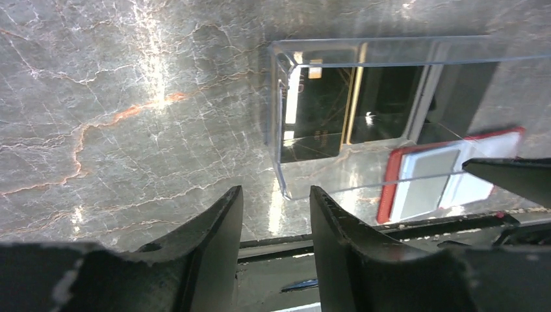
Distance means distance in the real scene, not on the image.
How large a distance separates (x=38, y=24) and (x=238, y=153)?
150 mm

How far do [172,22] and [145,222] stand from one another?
17.7cm

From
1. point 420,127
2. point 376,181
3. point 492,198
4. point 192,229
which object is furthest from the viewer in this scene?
point 492,198

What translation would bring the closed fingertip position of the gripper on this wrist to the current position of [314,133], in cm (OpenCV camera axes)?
(2.8, -3.7, 7.0)

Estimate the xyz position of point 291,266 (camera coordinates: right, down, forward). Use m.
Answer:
(0.014, 0.136, 0.348)

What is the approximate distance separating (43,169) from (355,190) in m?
0.274

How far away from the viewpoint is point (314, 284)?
1.244ft

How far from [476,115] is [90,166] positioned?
0.352 meters

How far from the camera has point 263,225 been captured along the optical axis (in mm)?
298

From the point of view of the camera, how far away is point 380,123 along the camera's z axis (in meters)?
0.246

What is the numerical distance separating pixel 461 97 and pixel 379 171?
100mm

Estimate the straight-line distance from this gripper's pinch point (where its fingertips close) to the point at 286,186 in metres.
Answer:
0.125

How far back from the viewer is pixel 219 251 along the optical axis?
93mm

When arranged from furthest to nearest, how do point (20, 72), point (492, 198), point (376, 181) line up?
point (492, 198) > point (376, 181) > point (20, 72)

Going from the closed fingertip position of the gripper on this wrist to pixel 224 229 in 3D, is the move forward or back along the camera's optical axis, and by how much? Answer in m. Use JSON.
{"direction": "back", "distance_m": 0.050}

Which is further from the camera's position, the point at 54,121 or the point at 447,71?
the point at 447,71

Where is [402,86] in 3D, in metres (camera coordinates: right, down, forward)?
(0.100, -0.058, 0.228)

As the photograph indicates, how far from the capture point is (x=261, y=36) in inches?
7.52

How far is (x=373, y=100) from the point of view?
0.751 feet

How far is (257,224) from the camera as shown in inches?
11.61

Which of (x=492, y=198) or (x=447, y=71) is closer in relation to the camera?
(x=447, y=71)

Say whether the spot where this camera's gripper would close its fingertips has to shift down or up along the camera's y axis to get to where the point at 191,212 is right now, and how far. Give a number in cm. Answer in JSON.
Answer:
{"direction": "down", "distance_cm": 3.4}

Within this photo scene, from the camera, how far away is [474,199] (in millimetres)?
349

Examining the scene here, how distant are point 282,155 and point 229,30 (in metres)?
0.100

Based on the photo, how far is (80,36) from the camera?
0.167 meters

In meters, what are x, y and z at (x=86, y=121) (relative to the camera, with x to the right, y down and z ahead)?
(-0.136, -0.025, 0.195)

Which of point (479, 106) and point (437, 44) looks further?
point (479, 106)
